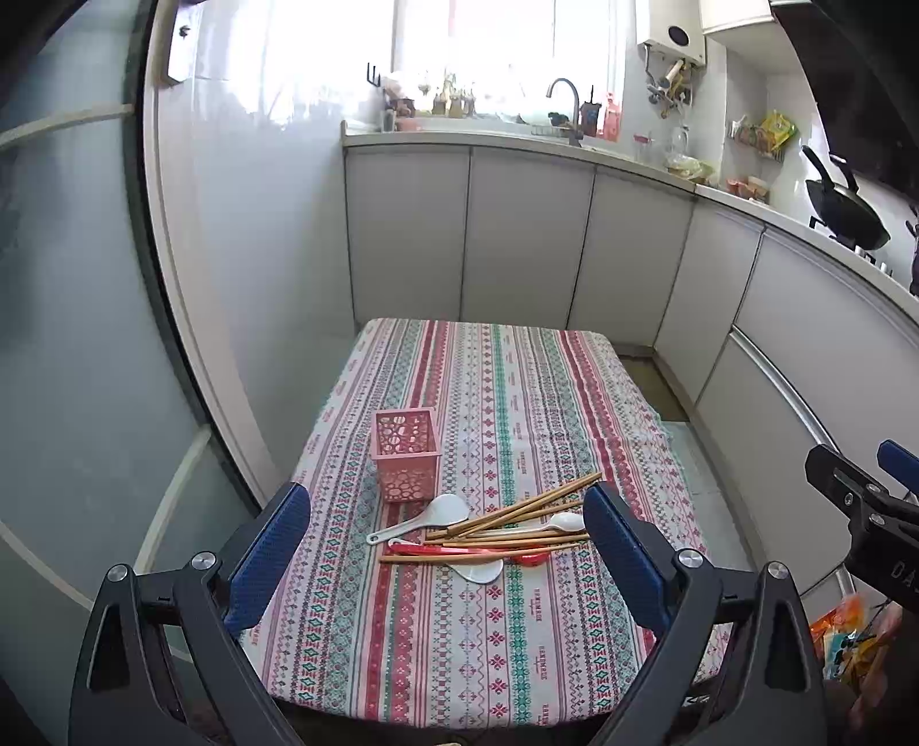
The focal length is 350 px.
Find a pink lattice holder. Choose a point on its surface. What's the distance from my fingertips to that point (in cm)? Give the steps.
Where the fingertips would meet: pixel (448, 479), depth ≈ 13.1 cm
Pink lattice holder: pixel (403, 436), depth ≈ 45.3 cm
Ahead = object depth − fingertip depth = 45.3 − 13.1 = 32.2 cm
Right of the fingertips ≈ -5.9 cm
Down from the fingertips ≈ 2.9 cm
Straight-line distance = √(ahead² + right² + down²) = √(32.2² + (-5.9)² + 2.9²) = 32.9 cm
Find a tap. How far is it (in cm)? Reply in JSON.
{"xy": [575, 133], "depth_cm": 111.0}
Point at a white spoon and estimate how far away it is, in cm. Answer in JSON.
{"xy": [448, 508], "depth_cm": 43.0}
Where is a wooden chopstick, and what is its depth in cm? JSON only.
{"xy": [512, 552], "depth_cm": 37.7}
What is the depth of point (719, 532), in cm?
70.2
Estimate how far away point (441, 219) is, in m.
1.051
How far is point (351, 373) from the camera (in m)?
0.653
